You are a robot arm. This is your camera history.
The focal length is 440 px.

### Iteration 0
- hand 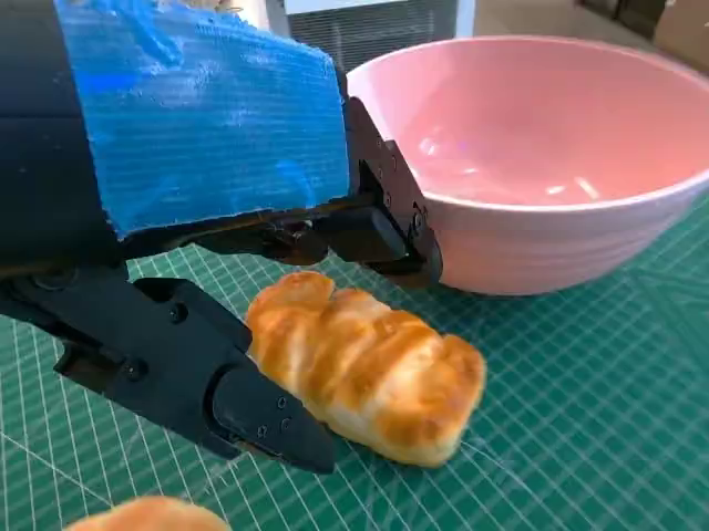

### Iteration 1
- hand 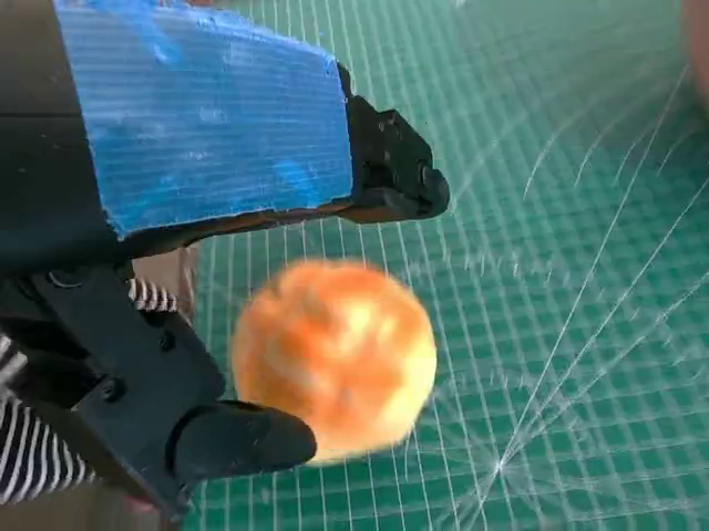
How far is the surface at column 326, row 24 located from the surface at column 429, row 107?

11.6 centimeters

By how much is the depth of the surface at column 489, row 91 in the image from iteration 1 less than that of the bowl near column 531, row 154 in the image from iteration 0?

5.5 centimeters

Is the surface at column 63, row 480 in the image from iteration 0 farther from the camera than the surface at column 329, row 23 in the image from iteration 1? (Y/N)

N

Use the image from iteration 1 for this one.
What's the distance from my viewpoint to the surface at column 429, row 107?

24.7 centimeters

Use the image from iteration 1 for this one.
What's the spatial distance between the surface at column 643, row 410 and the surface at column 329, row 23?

29.5 centimeters

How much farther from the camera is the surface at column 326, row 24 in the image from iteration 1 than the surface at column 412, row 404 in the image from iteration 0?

15.4 centimeters

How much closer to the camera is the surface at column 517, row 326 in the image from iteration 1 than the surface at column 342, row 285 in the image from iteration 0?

7.7 centimeters

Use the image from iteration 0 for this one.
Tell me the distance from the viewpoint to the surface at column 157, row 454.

19.2 centimeters

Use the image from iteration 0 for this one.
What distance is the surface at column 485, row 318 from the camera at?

23.1 centimeters

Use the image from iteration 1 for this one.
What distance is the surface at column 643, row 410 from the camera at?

15.8 centimeters

